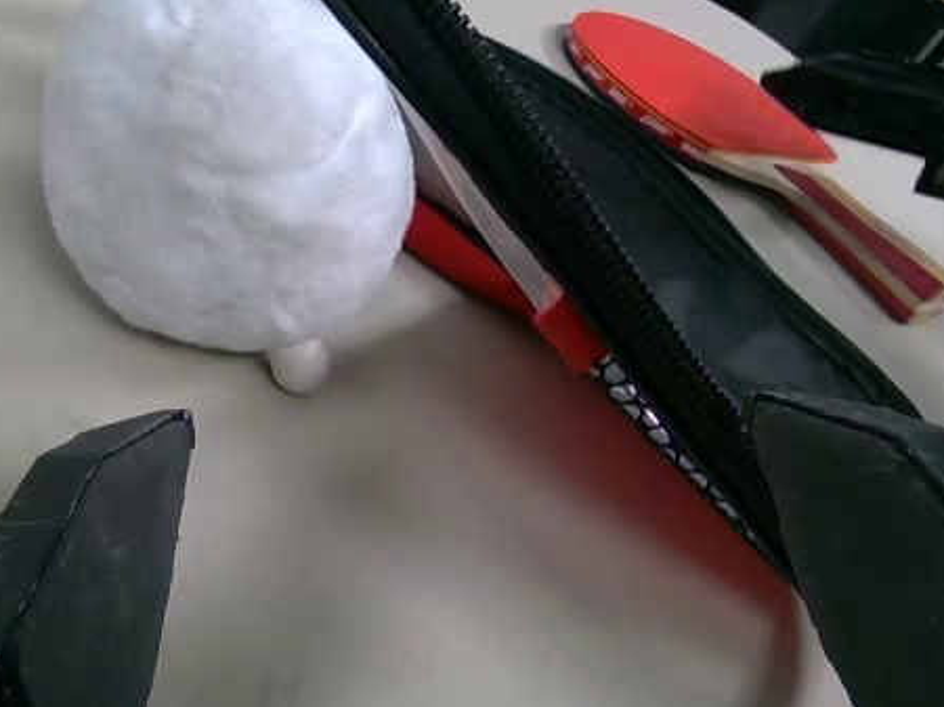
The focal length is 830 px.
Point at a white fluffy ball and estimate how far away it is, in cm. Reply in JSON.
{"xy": [229, 160], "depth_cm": 12.7}
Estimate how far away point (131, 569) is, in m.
0.081
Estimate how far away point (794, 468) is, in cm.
9.3
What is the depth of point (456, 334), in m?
0.190
